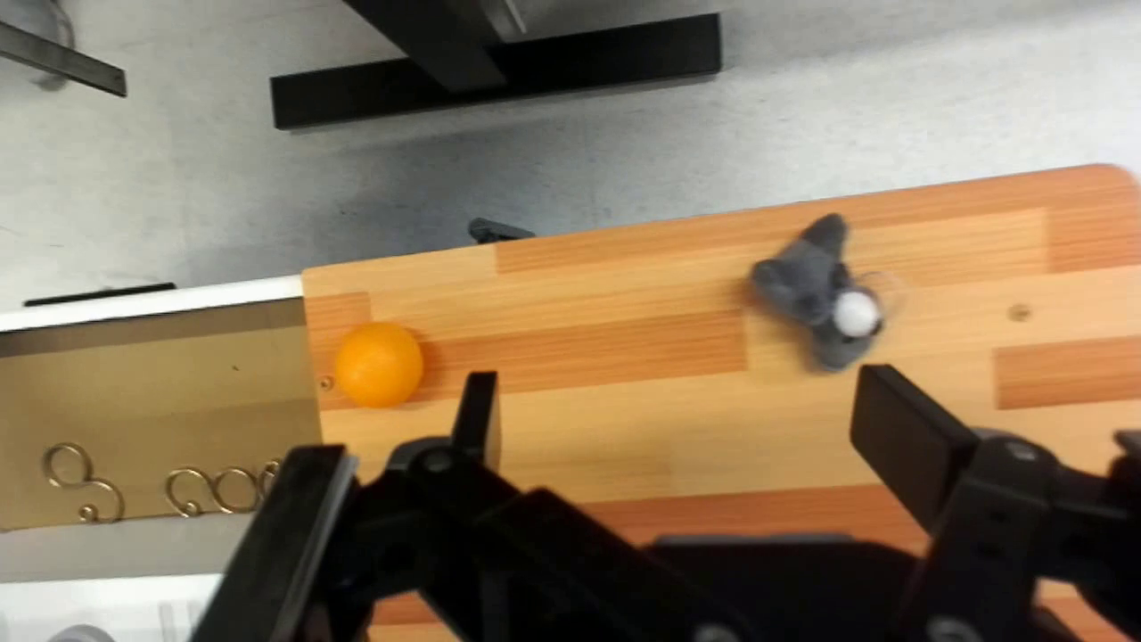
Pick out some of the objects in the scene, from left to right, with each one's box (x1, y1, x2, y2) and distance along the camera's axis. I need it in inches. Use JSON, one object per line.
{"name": "black metal stand", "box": [0, 21, 127, 97], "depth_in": 14.3}
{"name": "brass hook", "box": [41, 442, 125, 523], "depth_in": 19.0}
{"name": "black metal stand", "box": [270, 0, 722, 130], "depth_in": 28.4}
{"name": "orange ball", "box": [334, 323, 423, 407], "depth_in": 12.6}
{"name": "black metal stand", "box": [468, 218, 536, 244], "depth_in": 18.6}
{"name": "gray plush toy", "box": [751, 213, 882, 371], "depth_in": 10.9}

